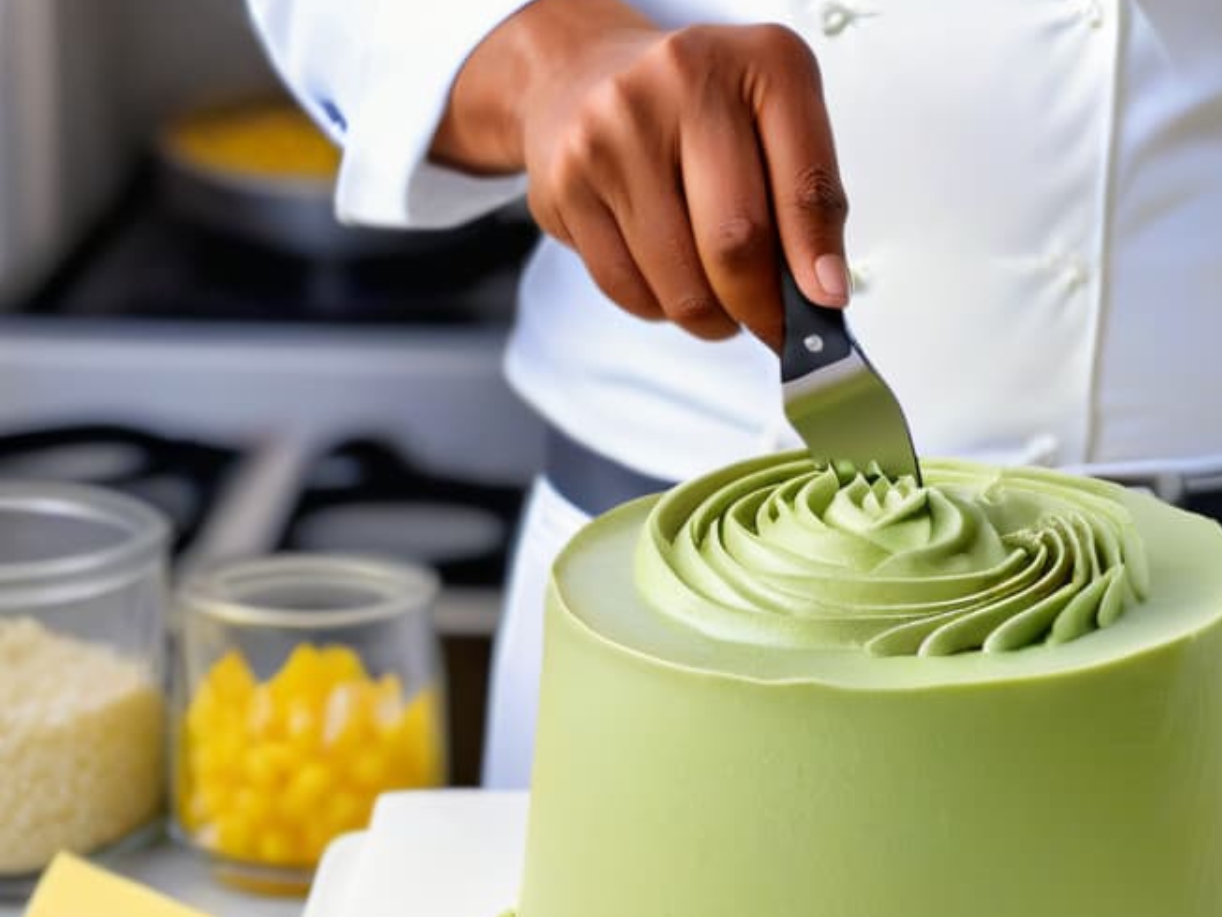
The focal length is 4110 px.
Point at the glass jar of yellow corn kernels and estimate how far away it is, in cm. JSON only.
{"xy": [300, 707], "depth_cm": 136.4}
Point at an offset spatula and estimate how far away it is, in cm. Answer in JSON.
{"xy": [836, 390], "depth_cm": 115.7}
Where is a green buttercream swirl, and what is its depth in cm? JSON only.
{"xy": [891, 556], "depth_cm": 113.1}
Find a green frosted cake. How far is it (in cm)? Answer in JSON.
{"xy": [891, 809], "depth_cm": 108.2}
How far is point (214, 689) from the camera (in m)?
1.366
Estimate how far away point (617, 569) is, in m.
1.160
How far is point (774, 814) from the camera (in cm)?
108.5
